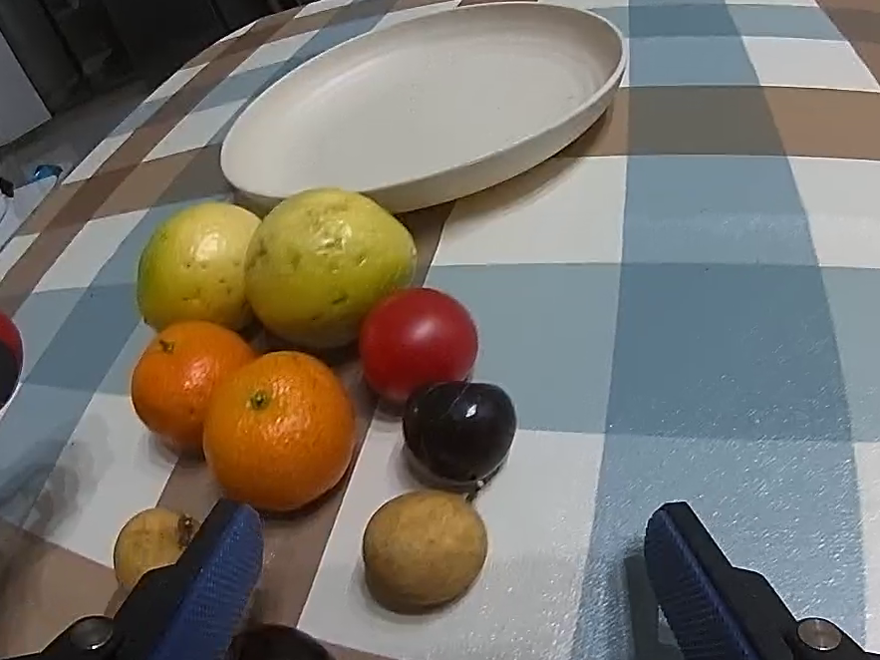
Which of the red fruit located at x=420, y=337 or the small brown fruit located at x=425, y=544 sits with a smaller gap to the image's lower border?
the small brown fruit
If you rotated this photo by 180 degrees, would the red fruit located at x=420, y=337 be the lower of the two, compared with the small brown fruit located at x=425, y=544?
yes
